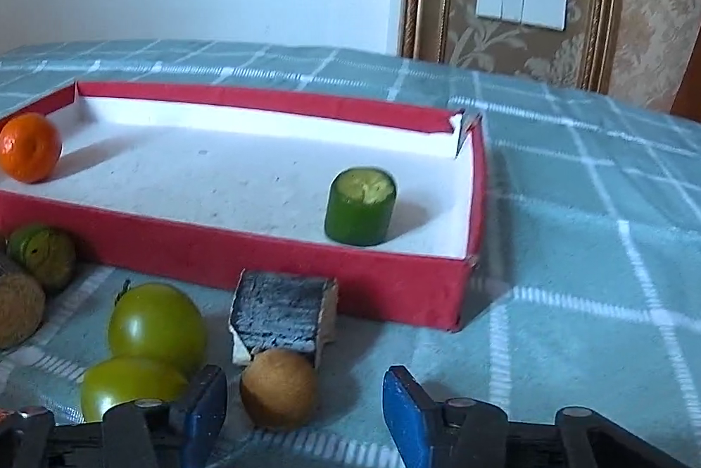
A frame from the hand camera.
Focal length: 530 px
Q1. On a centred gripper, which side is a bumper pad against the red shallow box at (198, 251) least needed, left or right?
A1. right

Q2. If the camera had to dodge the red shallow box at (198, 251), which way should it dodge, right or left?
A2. right

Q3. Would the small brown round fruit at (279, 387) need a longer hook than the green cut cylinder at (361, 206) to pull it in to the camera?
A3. no

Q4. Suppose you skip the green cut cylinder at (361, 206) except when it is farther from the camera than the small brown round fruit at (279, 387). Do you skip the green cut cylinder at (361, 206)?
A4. no

